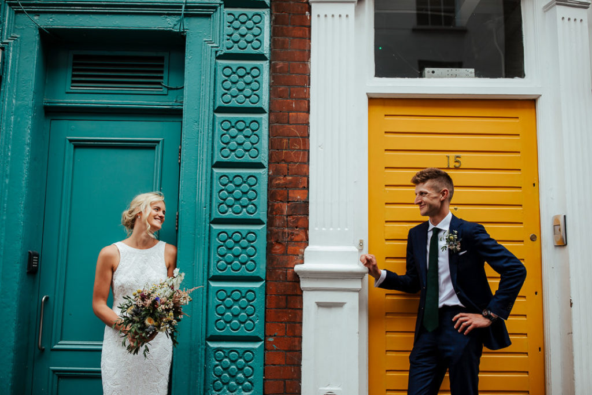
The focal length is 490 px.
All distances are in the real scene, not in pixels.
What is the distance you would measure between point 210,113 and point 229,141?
0.29 meters

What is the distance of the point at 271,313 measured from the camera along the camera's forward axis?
157 inches

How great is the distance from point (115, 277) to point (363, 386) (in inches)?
83.9

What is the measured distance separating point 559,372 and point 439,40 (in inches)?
119

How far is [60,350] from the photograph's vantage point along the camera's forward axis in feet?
13.3

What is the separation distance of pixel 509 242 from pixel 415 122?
130cm

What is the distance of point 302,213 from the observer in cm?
411

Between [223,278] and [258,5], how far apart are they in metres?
2.36

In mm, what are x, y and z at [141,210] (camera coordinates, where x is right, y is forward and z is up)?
(-1135, 3635, -98)

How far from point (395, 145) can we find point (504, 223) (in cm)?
115

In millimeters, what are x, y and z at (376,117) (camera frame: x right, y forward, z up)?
(708, 4332, 705)

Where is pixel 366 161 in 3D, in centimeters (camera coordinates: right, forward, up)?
(60, 423, 31)

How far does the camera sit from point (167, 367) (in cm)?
361

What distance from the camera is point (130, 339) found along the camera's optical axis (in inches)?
125

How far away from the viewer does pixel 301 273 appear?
393 centimetres

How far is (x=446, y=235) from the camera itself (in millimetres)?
3668

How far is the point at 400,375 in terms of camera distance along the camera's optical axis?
407 centimetres

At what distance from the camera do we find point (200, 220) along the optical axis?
4012 mm
